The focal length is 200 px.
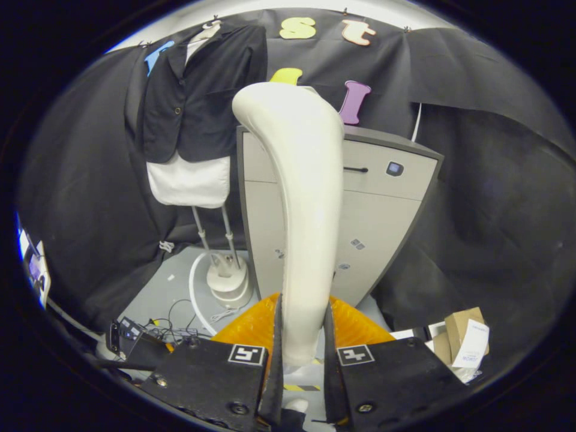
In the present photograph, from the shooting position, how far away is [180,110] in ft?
1.435

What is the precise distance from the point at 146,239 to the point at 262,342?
1669mm

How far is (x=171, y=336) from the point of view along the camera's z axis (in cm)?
78.3

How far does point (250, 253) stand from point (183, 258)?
1.125m

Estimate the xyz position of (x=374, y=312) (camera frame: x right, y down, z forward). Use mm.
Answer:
(535, 696, 1007)

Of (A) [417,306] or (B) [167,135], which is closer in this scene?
(B) [167,135]

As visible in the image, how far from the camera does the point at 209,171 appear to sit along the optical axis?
540mm

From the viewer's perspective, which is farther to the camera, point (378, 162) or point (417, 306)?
point (417, 306)

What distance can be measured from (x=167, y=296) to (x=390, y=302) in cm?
148.9

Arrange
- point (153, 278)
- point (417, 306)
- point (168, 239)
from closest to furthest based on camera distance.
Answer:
1. point (417, 306)
2. point (153, 278)
3. point (168, 239)

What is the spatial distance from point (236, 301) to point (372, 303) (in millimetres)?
851

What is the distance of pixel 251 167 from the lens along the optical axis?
18.80 inches

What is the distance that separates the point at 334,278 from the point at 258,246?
0.334 metres

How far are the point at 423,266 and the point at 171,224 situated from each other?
178.4 cm

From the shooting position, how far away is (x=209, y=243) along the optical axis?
1.555 metres

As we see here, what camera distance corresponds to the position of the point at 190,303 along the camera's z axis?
1.054 meters

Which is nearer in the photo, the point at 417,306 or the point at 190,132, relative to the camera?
the point at 190,132

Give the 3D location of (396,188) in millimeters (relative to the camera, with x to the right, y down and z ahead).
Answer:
(289, -88, 467)

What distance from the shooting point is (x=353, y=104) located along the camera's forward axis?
0.832 metres

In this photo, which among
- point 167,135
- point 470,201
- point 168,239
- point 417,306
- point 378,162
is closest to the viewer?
point 378,162

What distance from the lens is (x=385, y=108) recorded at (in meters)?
0.801

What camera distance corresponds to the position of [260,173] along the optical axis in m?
0.484

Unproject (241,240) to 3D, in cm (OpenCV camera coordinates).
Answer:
(-34.9, 21.0, 142.7)
